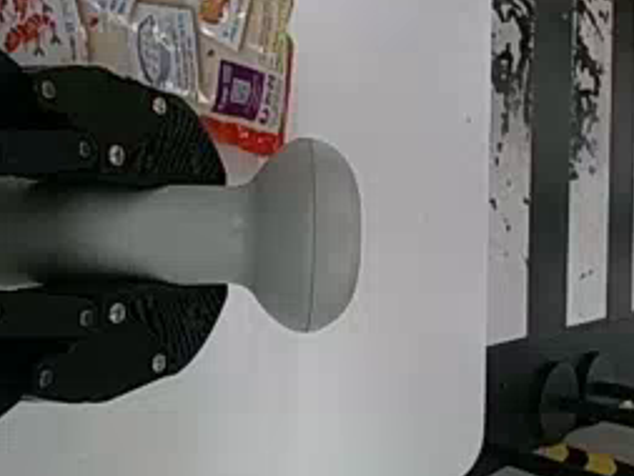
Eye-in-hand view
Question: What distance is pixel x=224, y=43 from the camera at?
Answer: 0.26 meters

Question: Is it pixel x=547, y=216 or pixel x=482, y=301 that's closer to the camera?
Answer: pixel x=482, y=301

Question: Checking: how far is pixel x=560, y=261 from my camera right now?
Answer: 2.10 meters

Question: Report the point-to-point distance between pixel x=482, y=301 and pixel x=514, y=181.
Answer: 1.50 meters

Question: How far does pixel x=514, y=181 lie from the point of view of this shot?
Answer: 1.86 meters

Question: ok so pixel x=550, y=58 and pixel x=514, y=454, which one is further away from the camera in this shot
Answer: pixel x=550, y=58

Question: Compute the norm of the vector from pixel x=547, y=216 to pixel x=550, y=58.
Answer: 0.62 meters

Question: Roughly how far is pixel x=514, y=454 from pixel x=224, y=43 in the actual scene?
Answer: 1.37 meters

